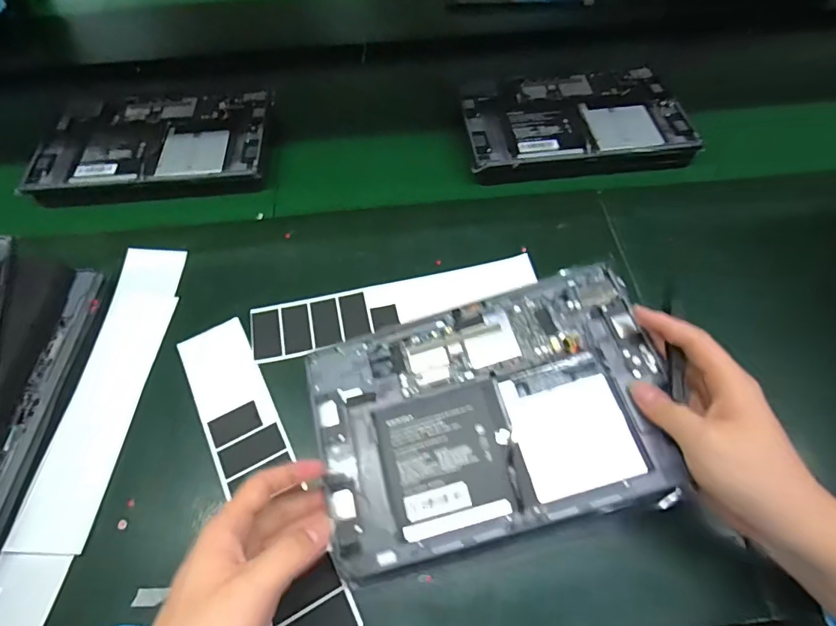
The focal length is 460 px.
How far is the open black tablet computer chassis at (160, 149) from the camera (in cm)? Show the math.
Edge pixels: (28, 163), (266, 145)
Physical size ≈ 28.3 cm
Apparent size = √((266 - 28)² + (163 - 145)²) = 239 px
Depth = focal length × physical size / apparent size = 460 × 28.3 / 239 = 54.5 cm
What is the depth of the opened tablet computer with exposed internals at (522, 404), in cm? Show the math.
Edge pixels: (325, 461), (679, 372)
Physical size ≈ 26.6 cm
Apparent size = √((679 - 325)² + (461 - 372)²) = 365 px
Depth = focal length × physical size / apparent size = 460 × 26.6 / 365 = 33.5 cm
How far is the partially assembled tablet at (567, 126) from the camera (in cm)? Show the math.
Edge pixels: (468, 135), (687, 115)
Physical size ≈ 25.8 cm
Apparent size = √((687 - 468)² + (135 - 115)²) = 220 px
Depth = focal length × physical size / apparent size = 460 × 25.8 / 220 = 53.9 cm
